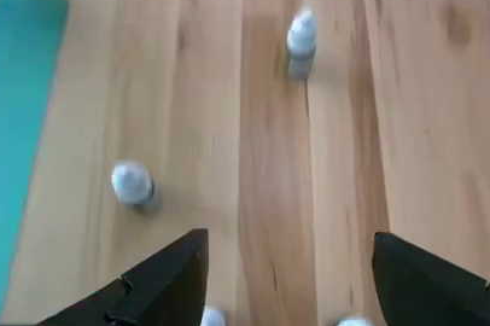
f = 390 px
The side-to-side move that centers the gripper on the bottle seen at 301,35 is one centimetre right.
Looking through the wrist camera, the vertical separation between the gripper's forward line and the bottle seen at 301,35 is six centimetres up.
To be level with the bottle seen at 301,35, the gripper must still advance fourteen centimetres.
